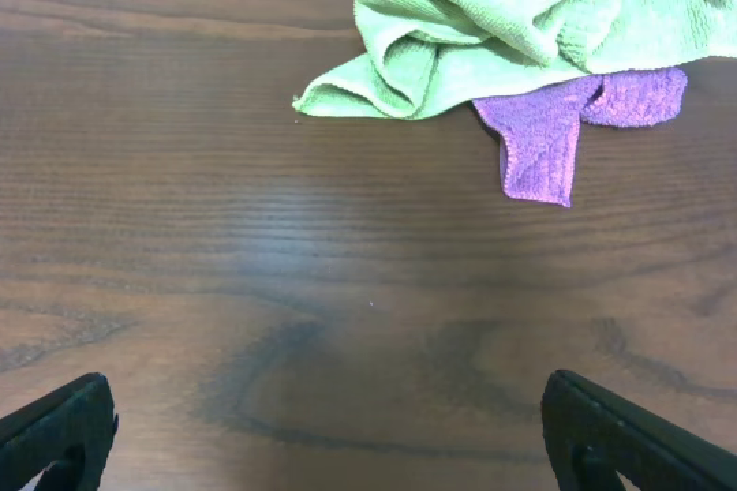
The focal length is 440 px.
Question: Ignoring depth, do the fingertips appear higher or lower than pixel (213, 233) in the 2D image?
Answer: lower

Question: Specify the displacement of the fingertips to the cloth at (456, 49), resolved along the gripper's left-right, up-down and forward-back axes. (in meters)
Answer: right: 0.076, up: 0.067 and forward: 0.202

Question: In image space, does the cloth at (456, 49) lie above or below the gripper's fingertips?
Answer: above

